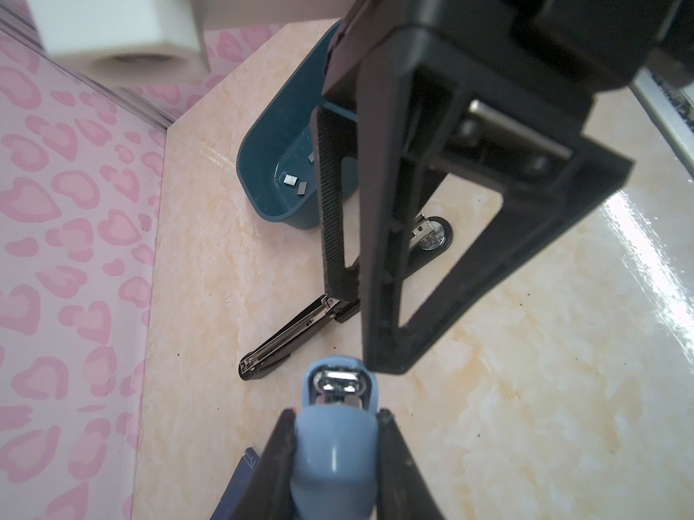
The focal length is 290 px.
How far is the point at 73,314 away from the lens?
461mm

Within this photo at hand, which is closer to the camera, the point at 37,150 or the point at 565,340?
the point at 565,340

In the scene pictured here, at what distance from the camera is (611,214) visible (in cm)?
24.0

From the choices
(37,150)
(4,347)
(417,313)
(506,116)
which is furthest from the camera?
(37,150)

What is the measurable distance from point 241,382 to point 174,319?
7.78 inches

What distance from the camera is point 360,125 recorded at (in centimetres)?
6.9

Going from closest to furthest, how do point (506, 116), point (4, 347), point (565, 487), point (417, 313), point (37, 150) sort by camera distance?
point (506, 116) → point (417, 313) → point (565, 487) → point (4, 347) → point (37, 150)

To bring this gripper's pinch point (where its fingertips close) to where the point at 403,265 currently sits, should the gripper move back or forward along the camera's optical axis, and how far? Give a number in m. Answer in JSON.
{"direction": "back", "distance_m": 0.017}

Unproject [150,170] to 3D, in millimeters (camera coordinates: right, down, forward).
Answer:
(-458, -195, 659)

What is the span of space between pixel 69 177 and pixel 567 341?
76.3cm

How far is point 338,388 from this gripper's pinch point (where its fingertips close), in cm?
1.2

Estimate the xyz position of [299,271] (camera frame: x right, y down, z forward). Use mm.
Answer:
(-63, 14, 380)

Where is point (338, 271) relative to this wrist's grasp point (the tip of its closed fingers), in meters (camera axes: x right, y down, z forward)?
(0.001, -0.046, 0.040)

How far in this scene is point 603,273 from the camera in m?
0.23

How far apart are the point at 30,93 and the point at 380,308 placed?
0.77 m

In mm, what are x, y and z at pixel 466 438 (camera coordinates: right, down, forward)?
(100, 140, 249)

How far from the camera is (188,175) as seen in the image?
1.915 feet

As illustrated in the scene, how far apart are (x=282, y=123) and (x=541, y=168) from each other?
0.40 meters

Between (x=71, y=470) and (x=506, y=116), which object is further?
(x=71, y=470)

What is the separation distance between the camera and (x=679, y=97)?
0.24 m

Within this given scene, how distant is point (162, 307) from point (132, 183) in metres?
0.28

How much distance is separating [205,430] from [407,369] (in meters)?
0.41

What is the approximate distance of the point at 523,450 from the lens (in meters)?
0.23

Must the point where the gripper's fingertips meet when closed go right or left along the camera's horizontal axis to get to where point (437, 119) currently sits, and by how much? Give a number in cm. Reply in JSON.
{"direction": "right", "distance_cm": 2.2}

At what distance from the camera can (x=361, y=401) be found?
0.334 feet

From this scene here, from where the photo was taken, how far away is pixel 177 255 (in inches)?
20.99
